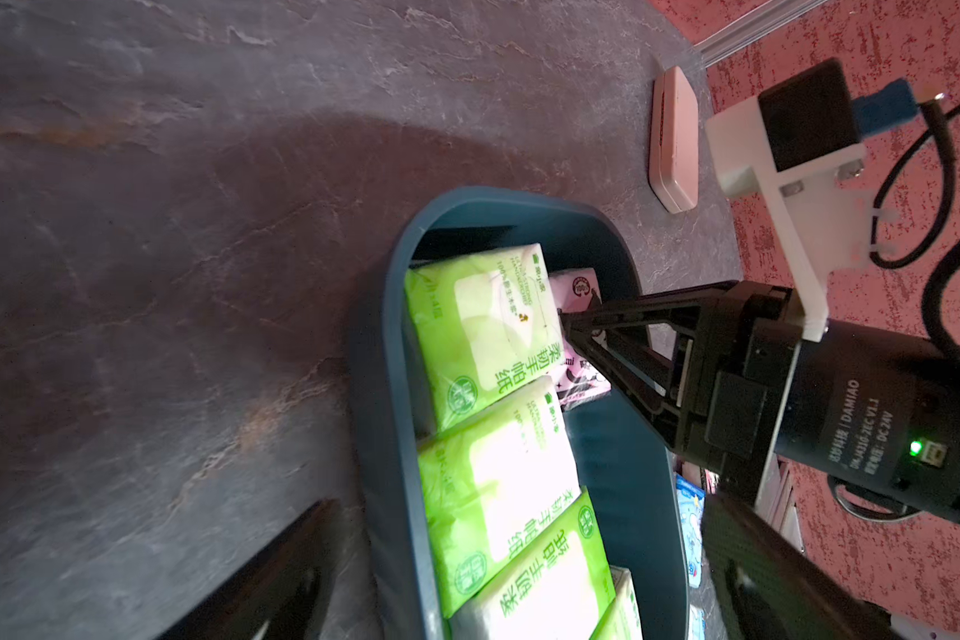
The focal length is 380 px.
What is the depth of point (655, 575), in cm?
22.7
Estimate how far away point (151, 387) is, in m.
0.119
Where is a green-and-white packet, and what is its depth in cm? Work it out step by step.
Position in the image: (481, 302)
Edges: (469, 256), (503, 396)
Size in pixels = √((503 - 469)² + (396 - 256)²) = 144 px
True size ≈ 5.1 cm
Distance = focal length × true size / size in pixels = 380 × 5.1 / 144 = 13.5 cm
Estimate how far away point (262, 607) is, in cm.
6.7
